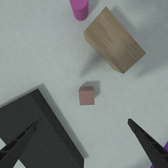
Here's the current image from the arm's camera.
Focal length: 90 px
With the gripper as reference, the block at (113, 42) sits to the right.
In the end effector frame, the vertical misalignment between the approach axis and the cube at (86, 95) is 0.7 cm up.
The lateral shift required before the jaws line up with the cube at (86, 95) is 0.3 cm to the right.
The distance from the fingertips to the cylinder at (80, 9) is 15.6 cm.
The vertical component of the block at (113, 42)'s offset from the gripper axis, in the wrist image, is 10.0 cm up.
